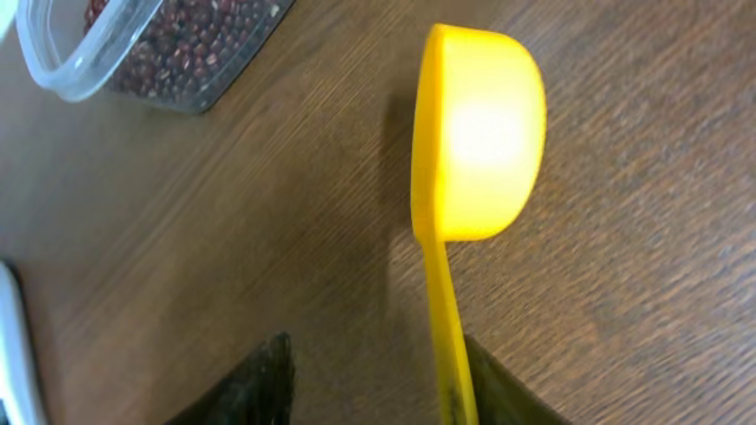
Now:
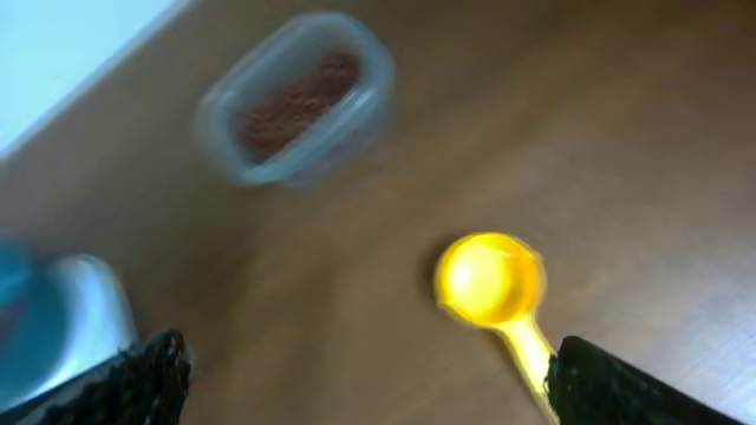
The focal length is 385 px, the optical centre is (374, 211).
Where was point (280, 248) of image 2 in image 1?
[185, 209]
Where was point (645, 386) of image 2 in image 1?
on the gripper
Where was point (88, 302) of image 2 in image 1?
out of view
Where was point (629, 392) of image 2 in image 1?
on the gripper
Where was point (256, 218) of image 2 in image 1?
[158, 168]
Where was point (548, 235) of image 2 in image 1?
[664, 112]
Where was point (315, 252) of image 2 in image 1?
[228, 208]
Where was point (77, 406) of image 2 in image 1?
on the gripper
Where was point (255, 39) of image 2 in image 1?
out of view
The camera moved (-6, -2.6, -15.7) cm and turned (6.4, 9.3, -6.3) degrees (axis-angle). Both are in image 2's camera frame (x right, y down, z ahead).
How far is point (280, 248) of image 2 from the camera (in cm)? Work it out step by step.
In image 1: (185, 209)
Lens distortion: small
Without the rotation = (185, 209) rotated by (-6.4, -9.3, 6.3) degrees = (98, 227)
Shift in x = 98 - 280 = -182 px
Pixels from centre = 98 - 374 = -276 px
Depth = (focal length × move right - pixels from centre × move ahead) / shift = (385 × (-6) - (-276) × (-15.7)) / (-182) = (-2310 - 4333.2) / (-182) = -6643.2 / (-182) = 36.5 cm
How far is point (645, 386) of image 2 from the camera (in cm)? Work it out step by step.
In image 1: it moves with the camera, so can't triangulate
Depth ≈ 6.7 cm
